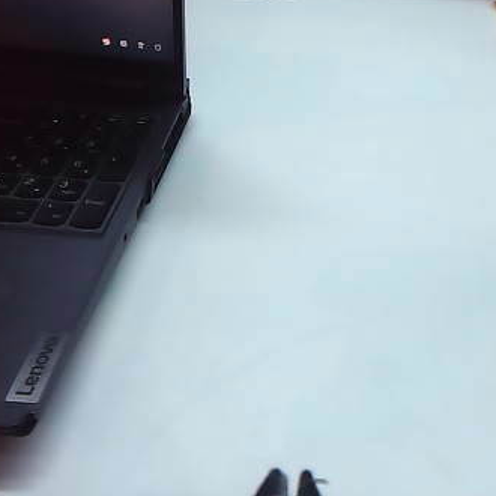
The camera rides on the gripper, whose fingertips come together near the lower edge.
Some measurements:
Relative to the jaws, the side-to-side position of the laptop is 18.0 cm to the left.
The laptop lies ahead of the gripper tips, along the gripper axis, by 29.5 cm.
